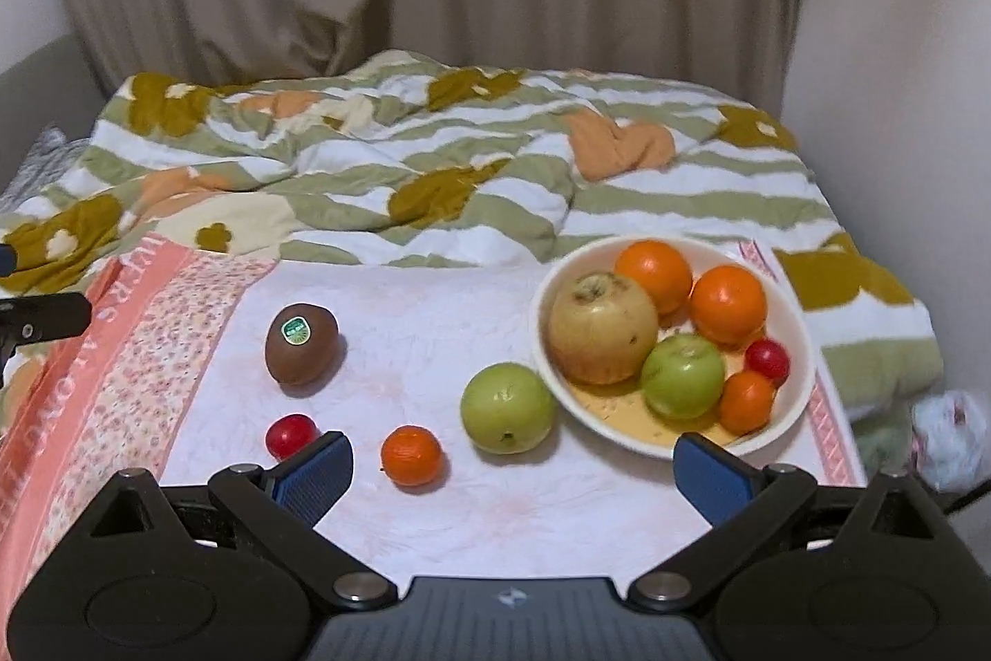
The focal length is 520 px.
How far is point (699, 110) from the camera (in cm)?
101.7
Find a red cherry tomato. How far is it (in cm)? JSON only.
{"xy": [766, 355], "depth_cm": 31.7}
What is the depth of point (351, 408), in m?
0.333
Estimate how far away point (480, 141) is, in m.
0.925
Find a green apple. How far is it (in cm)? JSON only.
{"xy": [508, 408], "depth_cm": 28.3}
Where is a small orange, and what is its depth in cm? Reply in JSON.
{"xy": [650, 262], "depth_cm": 35.4}
